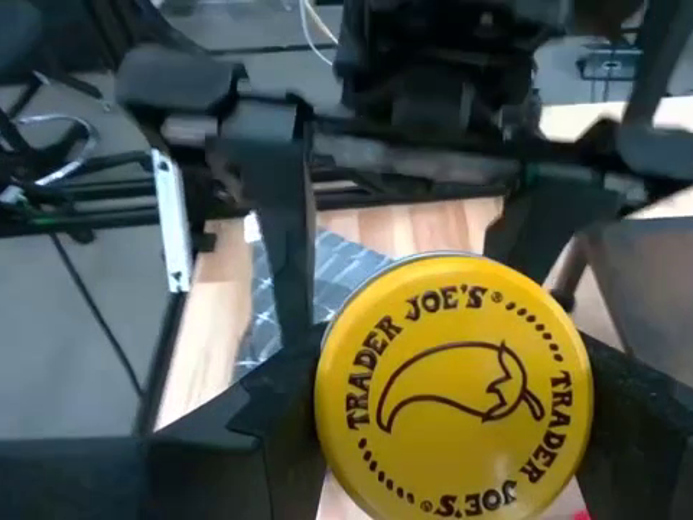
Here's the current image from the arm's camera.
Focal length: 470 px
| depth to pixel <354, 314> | 7 cm |
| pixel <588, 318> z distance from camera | 44 cm |
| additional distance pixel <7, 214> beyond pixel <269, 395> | 53 cm |
